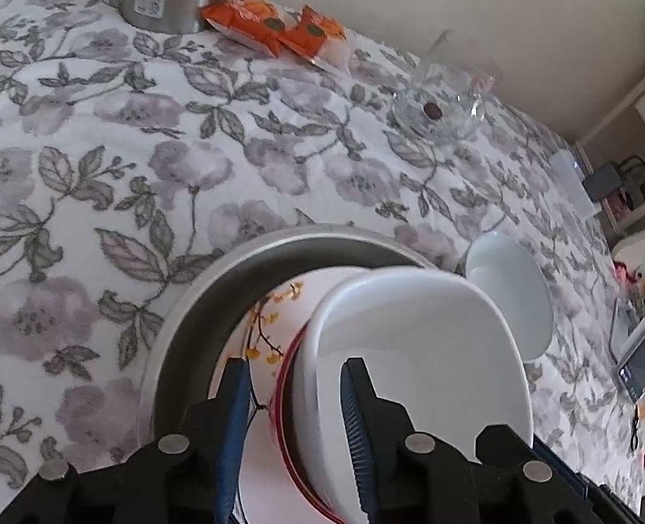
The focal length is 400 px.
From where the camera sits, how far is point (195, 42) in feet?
1.199

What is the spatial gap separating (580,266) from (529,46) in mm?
361

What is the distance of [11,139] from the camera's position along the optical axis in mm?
238

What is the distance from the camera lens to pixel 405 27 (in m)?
0.511

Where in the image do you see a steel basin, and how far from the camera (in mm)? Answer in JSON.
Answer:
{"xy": [191, 316], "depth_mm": 184}

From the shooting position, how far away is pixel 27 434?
17.0 cm

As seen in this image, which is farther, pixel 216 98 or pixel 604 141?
pixel 604 141

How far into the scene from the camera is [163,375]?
0.545ft

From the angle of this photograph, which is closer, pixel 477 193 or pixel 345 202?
pixel 345 202

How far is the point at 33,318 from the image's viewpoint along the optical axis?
20.1cm

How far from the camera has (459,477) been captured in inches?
2.60

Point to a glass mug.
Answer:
(442, 97)

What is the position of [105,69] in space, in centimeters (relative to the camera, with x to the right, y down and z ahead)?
(-20.3, -18.5, 30.3)

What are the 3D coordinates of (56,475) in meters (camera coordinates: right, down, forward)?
(-0.053, 0.043, 0.058)

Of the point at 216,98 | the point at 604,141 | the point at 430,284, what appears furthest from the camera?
the point at 604,141

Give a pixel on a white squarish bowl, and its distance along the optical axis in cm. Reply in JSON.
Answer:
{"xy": [410, 341], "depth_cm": 19.4}

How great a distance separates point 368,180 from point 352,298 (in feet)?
0.757

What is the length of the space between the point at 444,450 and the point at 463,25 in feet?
2.023

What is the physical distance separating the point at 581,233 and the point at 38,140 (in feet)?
2.227

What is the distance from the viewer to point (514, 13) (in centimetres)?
47.1
